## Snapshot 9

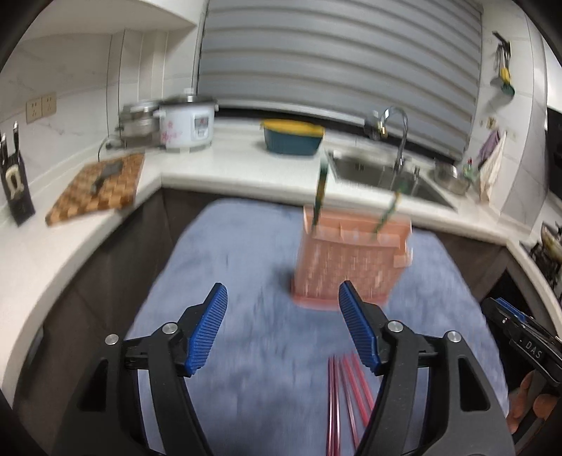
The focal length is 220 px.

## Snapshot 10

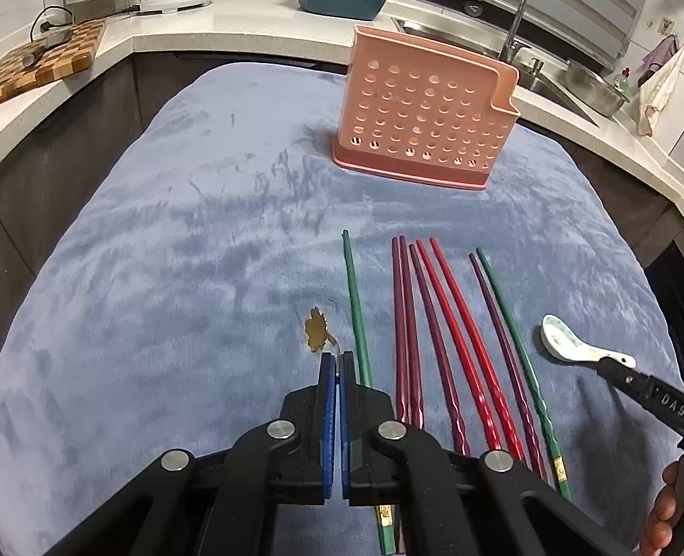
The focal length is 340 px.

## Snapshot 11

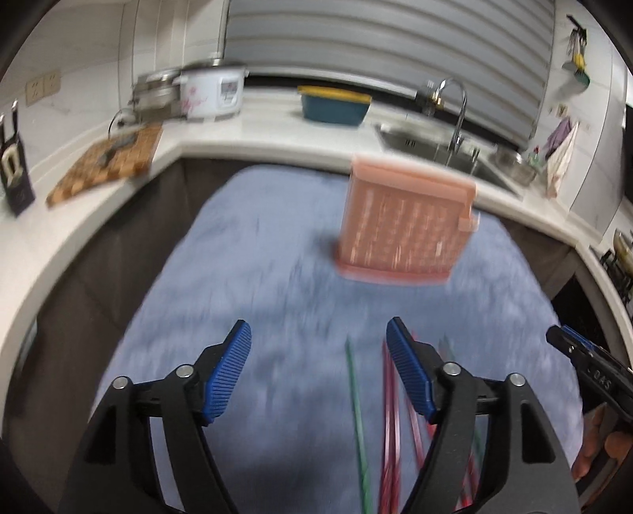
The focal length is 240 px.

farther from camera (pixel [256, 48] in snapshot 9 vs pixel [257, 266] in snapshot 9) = pixel [256, 48] in snapshot 9
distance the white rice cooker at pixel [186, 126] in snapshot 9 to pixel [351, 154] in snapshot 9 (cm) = 80.7
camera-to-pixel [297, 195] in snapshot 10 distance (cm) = 30.5
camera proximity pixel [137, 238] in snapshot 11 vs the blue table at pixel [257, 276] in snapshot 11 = blue table at pixel [257, 276] in snapshot 11
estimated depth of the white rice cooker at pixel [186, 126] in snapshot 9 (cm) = 70.6
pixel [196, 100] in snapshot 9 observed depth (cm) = 67.9
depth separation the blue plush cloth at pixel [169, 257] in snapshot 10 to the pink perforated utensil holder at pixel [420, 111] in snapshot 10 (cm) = 5.9
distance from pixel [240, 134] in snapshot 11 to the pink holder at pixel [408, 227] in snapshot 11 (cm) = 54.0
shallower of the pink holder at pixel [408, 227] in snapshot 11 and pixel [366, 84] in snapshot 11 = pink holder at pixel [408, 227] in snapshot 11
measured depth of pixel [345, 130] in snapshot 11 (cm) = 73.6
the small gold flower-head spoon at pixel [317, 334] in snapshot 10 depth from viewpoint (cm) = 22.5
